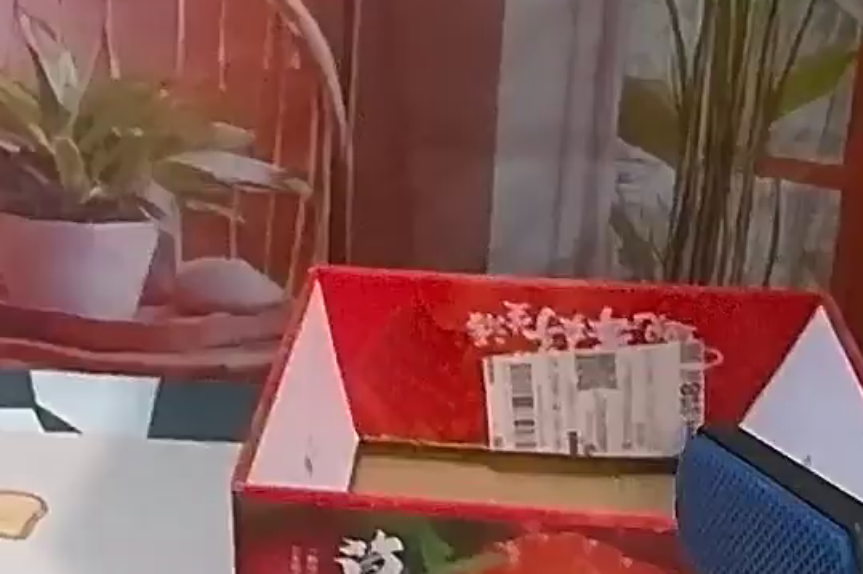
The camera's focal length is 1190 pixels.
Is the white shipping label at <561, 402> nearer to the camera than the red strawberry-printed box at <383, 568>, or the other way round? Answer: the red strawberry-printed box
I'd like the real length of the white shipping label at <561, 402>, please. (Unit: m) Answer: 0.128 m
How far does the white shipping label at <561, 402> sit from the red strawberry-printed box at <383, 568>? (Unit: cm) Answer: 23.0 cm
